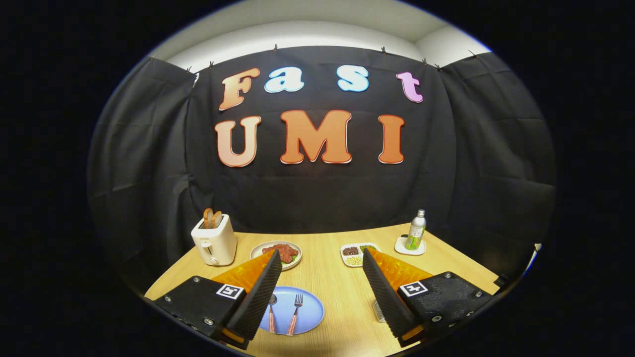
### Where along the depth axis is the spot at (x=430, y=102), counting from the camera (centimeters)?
59.5 cm

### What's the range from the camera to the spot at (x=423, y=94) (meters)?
0.581 m

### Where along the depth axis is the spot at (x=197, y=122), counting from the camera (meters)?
0.553 m

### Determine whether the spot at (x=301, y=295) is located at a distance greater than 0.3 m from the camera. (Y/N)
N

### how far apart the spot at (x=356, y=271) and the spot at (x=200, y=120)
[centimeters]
89.0 cm

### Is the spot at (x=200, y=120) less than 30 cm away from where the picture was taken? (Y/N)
N

